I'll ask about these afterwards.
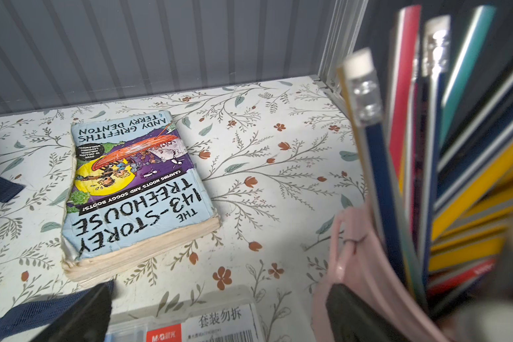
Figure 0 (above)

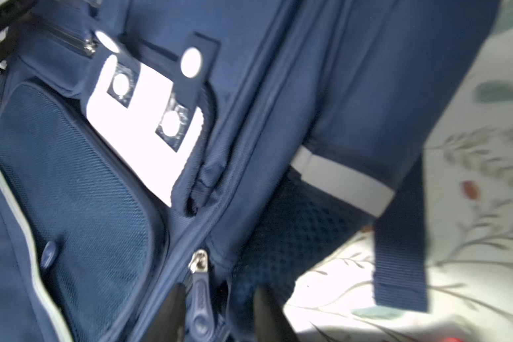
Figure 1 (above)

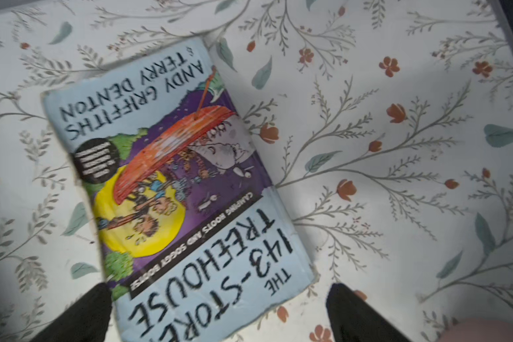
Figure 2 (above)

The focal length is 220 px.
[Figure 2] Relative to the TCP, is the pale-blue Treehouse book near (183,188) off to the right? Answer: no
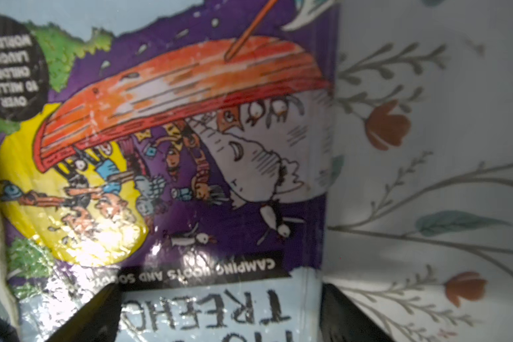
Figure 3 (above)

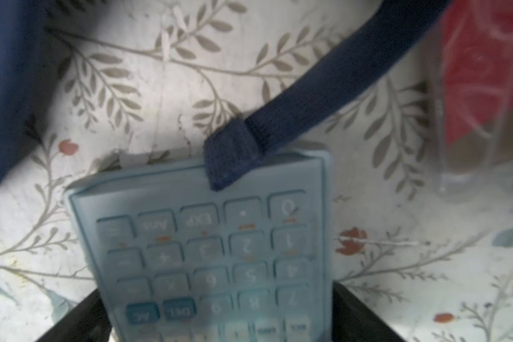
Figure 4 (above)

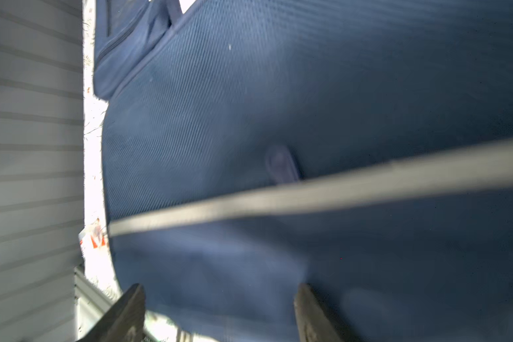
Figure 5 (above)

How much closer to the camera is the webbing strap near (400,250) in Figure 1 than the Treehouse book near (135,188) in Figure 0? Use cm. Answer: 10.4 cm
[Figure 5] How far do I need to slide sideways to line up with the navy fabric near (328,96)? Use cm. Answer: 4.2 cm to the right
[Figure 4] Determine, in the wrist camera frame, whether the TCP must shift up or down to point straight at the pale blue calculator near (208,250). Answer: up
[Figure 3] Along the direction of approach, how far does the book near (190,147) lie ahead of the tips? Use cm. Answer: 0.8 cm
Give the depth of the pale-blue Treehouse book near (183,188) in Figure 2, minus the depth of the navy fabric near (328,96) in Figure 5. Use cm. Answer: 7.4 cm
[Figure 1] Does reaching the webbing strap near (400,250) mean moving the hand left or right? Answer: right
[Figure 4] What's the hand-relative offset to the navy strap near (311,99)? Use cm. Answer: 2.8 cm to the right, 7.5 cm up, 0.9 cm forward
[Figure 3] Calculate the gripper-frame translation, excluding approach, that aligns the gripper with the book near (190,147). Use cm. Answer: 1.0 cm to the left, 6.0 cm up
